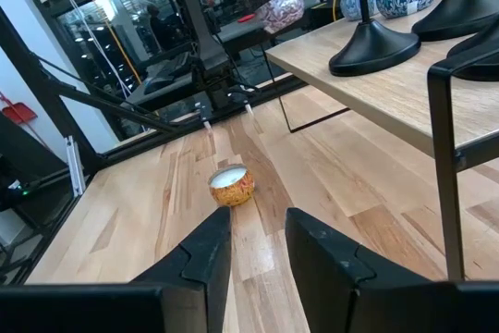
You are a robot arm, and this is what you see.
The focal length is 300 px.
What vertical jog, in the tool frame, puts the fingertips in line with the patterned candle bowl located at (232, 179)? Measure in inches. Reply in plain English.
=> Go 3.9 inches down.
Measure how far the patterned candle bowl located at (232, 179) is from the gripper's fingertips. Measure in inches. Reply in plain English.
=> 11.4 inches away.
